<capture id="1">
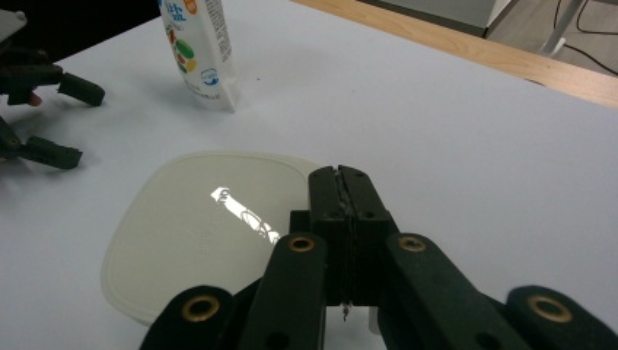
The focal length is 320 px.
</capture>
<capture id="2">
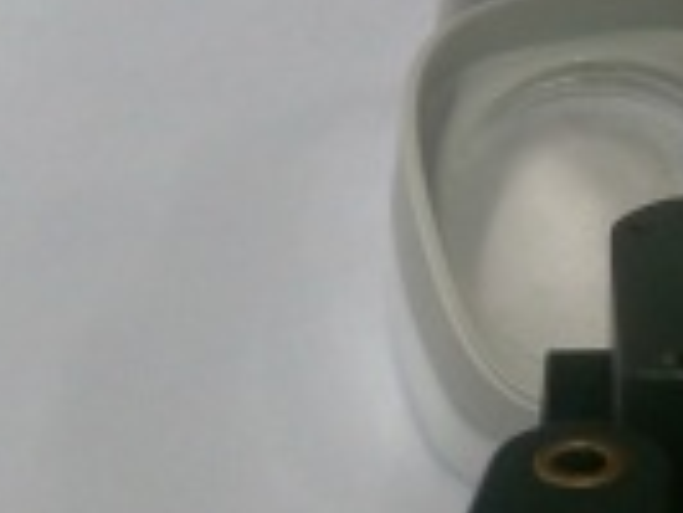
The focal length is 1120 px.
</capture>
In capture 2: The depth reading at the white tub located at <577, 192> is 21.6 cm.
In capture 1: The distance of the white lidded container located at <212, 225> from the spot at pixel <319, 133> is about 13.3 cm.
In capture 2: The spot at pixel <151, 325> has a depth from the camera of 27.8 cm.
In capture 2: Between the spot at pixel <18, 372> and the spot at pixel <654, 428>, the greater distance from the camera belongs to the spot at pixel <18, 372>.
